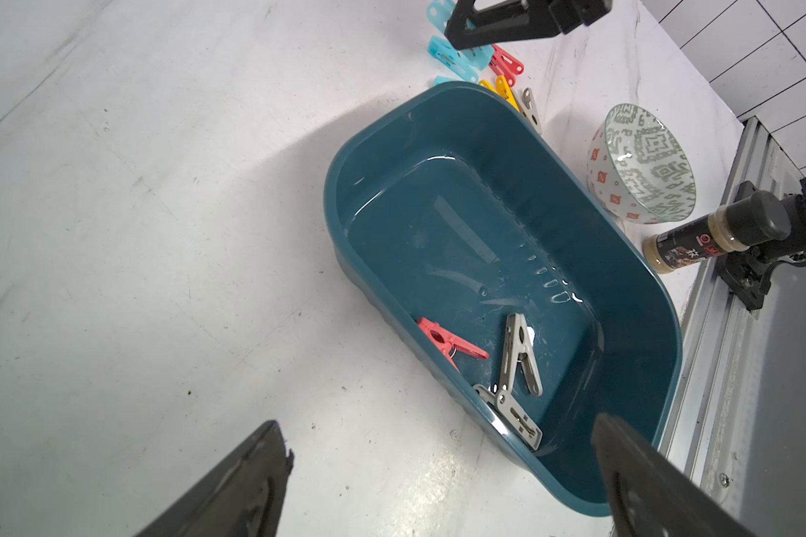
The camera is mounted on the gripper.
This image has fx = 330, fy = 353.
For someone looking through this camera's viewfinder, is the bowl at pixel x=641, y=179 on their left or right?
Right

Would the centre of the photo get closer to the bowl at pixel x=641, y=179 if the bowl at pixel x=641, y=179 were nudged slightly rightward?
No

